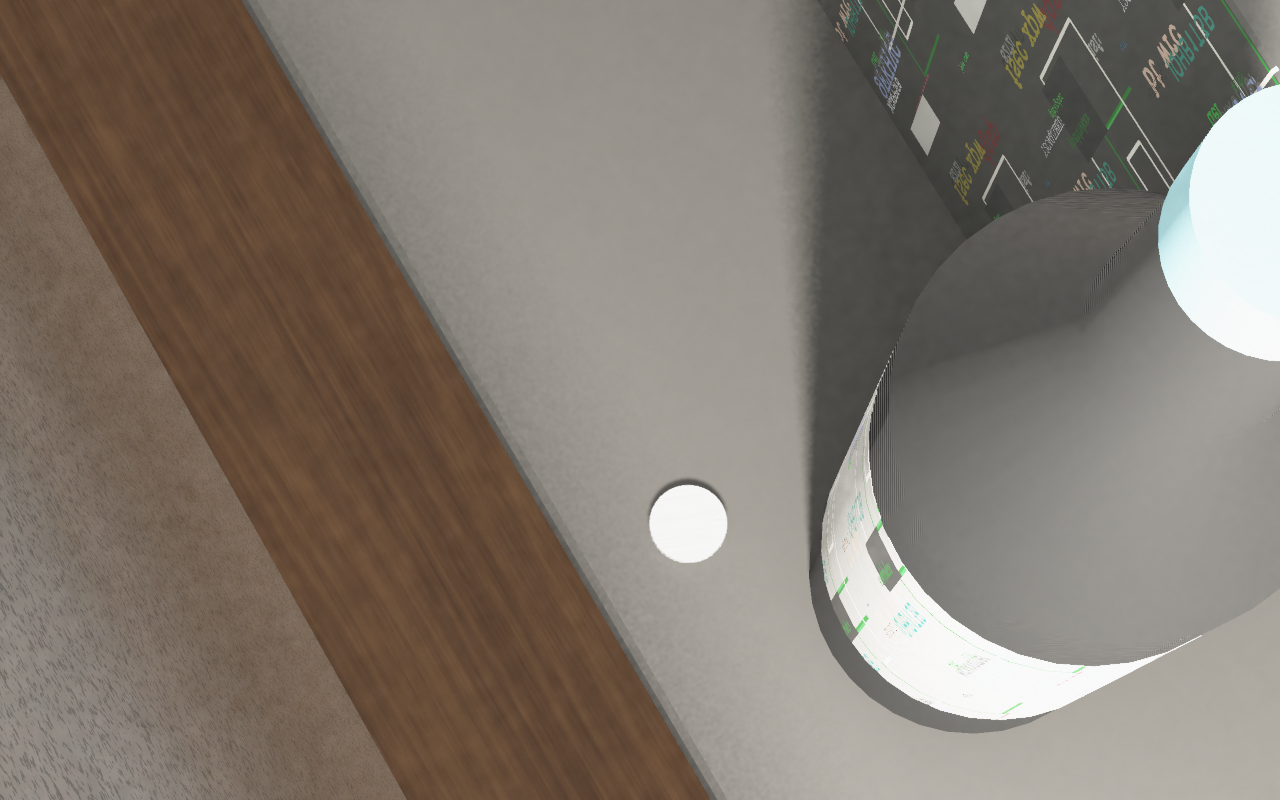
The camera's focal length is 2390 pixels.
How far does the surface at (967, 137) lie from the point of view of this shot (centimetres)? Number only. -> 54.5
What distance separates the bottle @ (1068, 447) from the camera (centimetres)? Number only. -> 35.0
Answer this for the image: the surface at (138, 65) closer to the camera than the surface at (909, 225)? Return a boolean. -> false
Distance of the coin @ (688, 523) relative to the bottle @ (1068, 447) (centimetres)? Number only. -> 23.0
